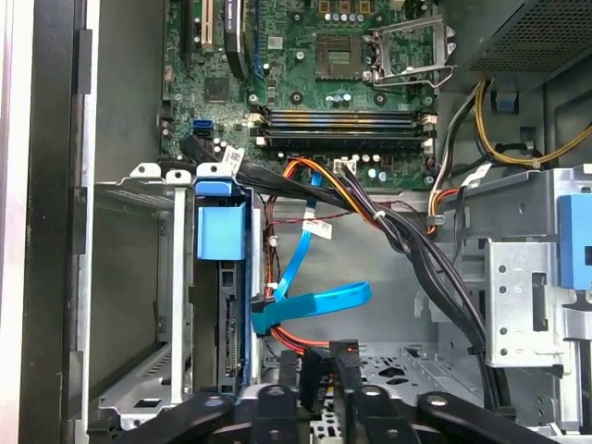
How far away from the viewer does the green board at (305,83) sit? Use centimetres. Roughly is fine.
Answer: 33cm
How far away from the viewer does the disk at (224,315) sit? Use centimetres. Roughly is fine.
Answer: 18cm
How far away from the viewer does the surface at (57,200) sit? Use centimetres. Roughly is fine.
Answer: 16cm
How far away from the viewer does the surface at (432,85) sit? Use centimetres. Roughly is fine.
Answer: 31cm
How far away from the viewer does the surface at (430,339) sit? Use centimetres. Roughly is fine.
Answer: 34cm
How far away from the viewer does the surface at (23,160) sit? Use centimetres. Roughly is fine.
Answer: 17cm
